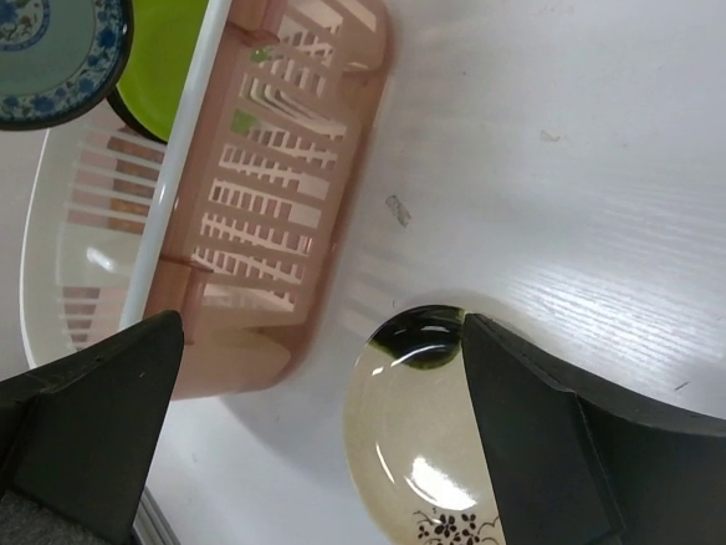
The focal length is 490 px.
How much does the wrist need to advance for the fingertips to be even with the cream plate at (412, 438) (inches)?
Roughly 1.3 inches
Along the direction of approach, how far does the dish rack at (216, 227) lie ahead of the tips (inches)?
Roughly 4.9 inches
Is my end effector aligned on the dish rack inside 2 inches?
No
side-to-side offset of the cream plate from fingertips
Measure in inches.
Right by 2.1 inches
